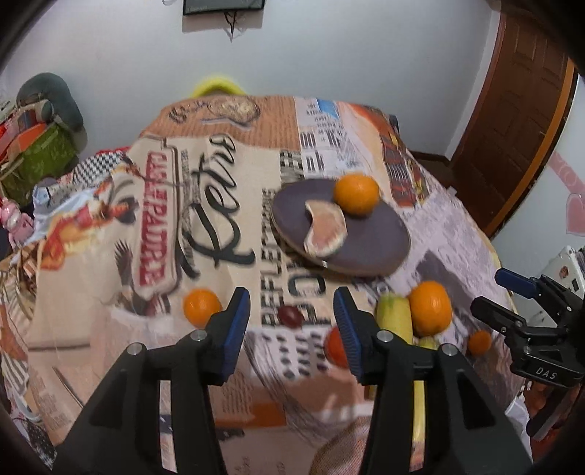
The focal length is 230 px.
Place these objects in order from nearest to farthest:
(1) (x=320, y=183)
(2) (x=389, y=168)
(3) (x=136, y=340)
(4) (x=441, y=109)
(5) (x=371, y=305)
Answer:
(3) (x=136, y=340), (5) (x=371, y=305), (1) (x=320, y=183), (2) (x=389, y=168), (4) (x=441, y=109)

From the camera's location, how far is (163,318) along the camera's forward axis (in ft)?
0.608

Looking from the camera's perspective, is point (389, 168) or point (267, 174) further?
point (389, 168)

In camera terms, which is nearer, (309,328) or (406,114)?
(309,328)

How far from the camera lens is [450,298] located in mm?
243

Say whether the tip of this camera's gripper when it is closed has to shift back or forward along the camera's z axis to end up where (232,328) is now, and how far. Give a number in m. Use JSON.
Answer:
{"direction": "back", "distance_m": 0.048}

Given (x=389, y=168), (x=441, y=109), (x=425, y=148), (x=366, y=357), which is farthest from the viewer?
(x=425, y=148)

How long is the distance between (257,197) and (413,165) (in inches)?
14.29

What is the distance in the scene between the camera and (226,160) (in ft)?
1.123

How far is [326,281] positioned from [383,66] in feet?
4.958

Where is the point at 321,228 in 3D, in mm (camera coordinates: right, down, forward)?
(31, -8, 250)

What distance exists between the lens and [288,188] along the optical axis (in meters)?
0.318

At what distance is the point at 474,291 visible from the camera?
0.250m

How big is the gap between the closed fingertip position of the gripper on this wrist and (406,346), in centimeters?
7.7

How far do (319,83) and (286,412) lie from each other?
1441mm

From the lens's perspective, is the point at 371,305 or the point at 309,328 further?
the point at 371,305

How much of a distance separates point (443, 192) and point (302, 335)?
0.430m

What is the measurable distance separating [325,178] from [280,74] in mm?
1054

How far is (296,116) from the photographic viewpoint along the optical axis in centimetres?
49.7

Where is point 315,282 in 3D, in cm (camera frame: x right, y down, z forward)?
(2.4, 5.1, 24.0)

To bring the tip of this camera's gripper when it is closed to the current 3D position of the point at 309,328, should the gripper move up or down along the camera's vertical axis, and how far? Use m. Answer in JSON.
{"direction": "down", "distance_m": 0.055}

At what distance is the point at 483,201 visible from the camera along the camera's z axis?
4.752 ft

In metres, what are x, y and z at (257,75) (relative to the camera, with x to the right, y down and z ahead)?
(-0.196, -0.882, 0.997)

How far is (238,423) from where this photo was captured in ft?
0.433

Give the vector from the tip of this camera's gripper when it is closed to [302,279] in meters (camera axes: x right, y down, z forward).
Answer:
(0.011, 0.013, 0.110)

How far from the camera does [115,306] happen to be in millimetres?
178

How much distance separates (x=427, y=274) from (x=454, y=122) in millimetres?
2147
